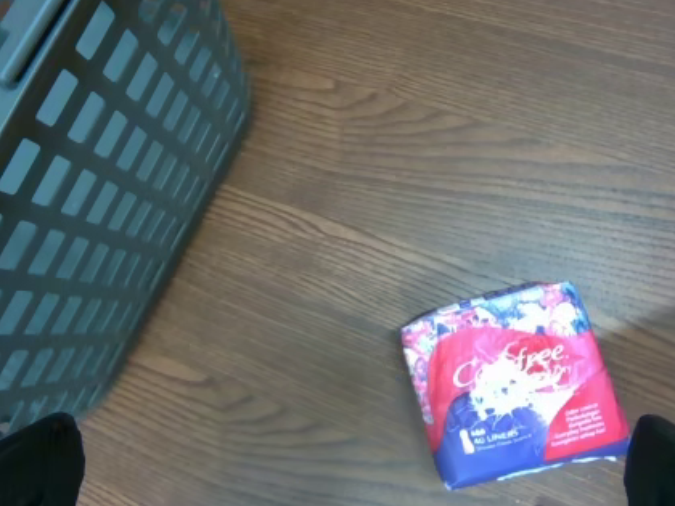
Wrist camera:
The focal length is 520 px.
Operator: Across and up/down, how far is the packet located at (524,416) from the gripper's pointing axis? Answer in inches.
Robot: It's 4.7 inches right and 6.9 inches down in the gripper's frame.
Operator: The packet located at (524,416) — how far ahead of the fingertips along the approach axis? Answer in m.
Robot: 0.196 metres ahead.
